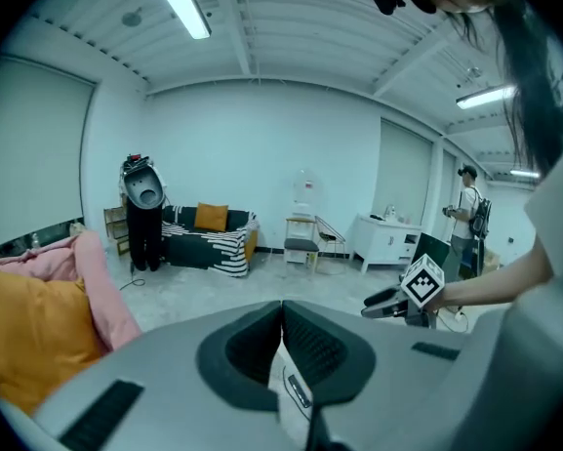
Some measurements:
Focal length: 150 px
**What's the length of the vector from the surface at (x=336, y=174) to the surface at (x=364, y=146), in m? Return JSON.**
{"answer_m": 0.66}

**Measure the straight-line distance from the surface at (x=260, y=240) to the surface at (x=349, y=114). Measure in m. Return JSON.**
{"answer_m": 2.40}

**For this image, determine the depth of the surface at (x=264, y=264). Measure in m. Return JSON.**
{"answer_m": 1.94}

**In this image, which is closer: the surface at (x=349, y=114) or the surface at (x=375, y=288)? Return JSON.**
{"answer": "surface at (x=375, y=288)"}

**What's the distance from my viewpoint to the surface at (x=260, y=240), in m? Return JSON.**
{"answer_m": 2.25}

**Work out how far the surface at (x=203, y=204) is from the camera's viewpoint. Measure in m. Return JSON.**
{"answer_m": 2.00}

